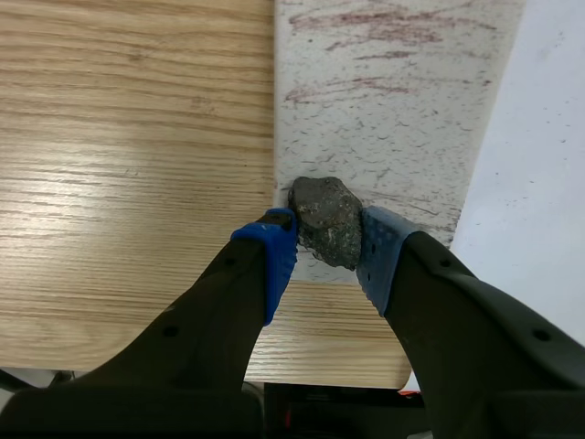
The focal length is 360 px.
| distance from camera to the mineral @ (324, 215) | 12.0 centimetres |
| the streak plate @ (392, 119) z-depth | 9.9 centimetres |
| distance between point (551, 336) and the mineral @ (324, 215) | 6.9 centimetres |
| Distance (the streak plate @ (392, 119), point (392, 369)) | 12.5 centimetres |
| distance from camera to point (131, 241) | 13.7 centimetres |
